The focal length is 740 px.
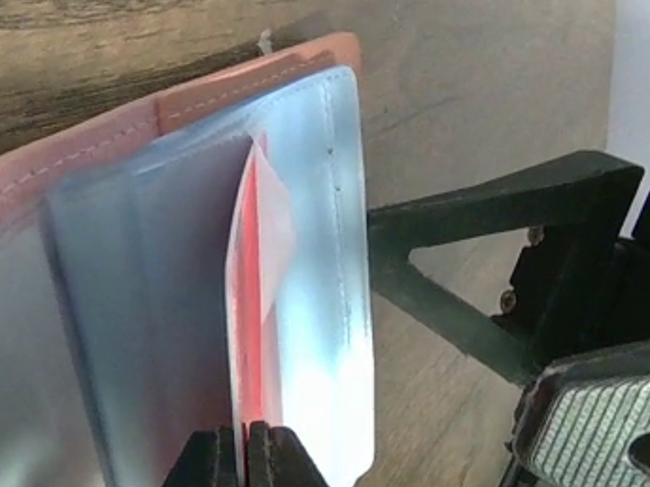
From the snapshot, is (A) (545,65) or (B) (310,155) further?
(A) (545,65)

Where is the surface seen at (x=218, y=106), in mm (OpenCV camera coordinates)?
(-18, -22, 120)

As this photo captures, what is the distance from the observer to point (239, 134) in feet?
0.396

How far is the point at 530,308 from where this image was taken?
201 mm

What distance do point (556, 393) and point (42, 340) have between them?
7.0cm

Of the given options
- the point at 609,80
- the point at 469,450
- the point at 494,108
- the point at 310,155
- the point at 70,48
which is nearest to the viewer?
the point at 70,48

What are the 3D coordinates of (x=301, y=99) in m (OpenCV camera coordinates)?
(-0.004, -0.026, 0.134)

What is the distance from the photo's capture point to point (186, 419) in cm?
11.3

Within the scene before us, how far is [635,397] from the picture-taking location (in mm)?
109

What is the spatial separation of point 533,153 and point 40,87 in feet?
0.928

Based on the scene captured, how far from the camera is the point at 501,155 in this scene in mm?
291

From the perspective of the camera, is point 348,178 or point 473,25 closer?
point 348,178

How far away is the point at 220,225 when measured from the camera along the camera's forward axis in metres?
0.118

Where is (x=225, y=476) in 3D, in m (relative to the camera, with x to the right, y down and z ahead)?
(-0.010, 0.024, 0.078)

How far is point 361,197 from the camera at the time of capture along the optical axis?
0.512 ft

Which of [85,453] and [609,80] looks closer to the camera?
[85,453]

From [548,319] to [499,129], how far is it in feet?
0.352

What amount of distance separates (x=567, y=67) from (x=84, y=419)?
1.122 feet

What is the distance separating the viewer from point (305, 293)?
0.145 metres

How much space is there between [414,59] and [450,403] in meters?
0.129

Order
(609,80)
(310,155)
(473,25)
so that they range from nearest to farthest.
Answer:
(310,155)
(473,25)
(609,80)

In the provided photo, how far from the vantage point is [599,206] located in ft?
0.622

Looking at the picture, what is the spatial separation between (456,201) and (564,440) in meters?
0.076
